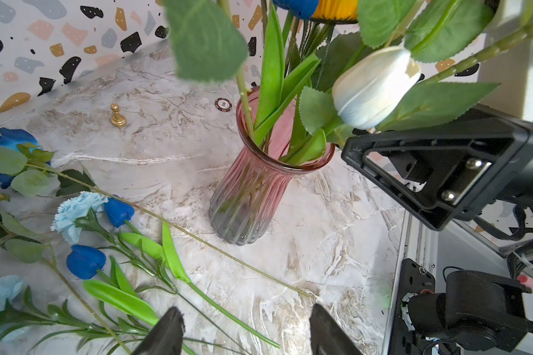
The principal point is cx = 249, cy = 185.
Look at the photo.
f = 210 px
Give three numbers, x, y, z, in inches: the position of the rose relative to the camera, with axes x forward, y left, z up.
(11.0, 12.3, 2.7)

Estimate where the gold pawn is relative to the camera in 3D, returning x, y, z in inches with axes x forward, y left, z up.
(15.4, 9.4, 5.5)

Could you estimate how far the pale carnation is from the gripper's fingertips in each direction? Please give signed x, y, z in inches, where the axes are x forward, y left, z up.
(6.7, 8.4, 1.3)

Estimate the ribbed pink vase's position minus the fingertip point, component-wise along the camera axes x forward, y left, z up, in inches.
(6.4, -0.3, 2.0)

